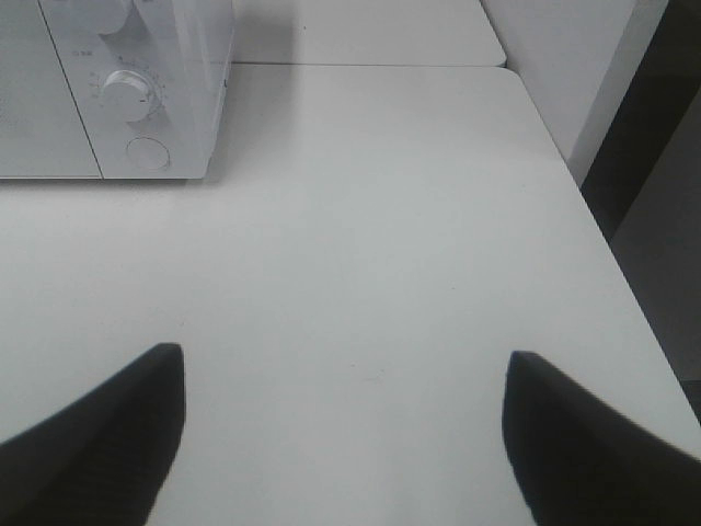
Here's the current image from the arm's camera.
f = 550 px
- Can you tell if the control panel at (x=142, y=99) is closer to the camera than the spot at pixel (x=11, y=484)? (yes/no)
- No.
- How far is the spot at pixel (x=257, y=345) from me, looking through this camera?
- 39.5 cm.
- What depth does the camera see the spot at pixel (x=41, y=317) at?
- 40.7 cm.
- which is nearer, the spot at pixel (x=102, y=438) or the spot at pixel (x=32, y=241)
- The spot at pixel (x=102, y=438).
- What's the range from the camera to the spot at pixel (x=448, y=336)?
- 40.6 cm.
